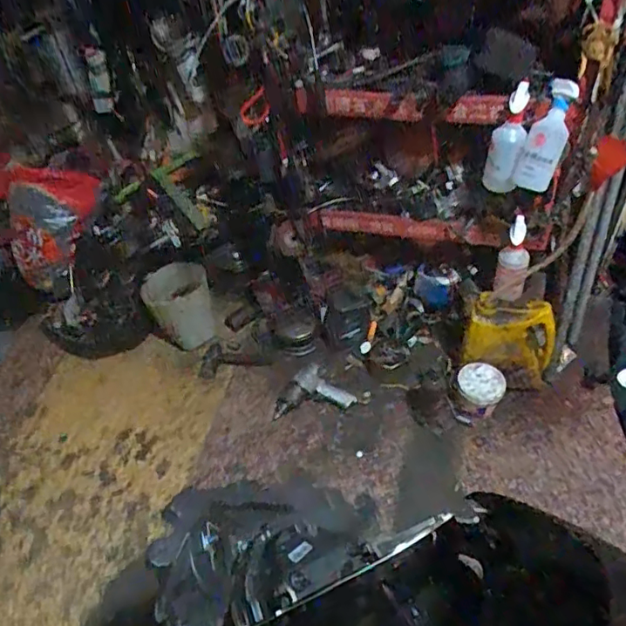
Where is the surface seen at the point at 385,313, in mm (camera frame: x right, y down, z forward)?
(226, 1, 1734)

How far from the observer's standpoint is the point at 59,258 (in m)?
1.686

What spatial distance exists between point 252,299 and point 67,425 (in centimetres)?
63.9

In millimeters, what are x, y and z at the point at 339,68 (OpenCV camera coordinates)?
(66, -609, 1389)

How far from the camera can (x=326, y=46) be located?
49.87 inches

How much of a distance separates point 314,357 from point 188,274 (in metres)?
0.464

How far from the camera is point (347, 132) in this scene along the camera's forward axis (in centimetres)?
138.1

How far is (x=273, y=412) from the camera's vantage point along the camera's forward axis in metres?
1.541

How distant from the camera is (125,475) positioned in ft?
4.805

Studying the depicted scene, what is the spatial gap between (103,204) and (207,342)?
51.4 centimetres

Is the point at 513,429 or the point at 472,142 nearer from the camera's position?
the point at 472,142

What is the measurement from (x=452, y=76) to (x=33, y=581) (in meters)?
1.513

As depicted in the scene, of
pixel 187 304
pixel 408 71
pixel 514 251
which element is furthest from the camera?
pixel 187 304

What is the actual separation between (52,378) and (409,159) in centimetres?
121.1

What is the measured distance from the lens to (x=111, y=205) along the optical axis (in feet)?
5.372

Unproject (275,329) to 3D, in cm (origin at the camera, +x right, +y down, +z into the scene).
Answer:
(-12.0, 5.1, 176.0)

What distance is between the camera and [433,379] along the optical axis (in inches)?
61.57

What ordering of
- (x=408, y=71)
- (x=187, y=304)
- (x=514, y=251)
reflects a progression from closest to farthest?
1. (x=408, y=71)
2. (x=514, y=251)
3. (x=187, y=304)

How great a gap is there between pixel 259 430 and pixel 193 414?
0.210 meters

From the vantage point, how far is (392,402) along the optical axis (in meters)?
1.571

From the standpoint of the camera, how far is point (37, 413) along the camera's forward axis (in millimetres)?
1620

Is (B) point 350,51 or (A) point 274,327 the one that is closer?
(B) point 350,51

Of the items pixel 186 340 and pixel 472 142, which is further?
pixel 186 340
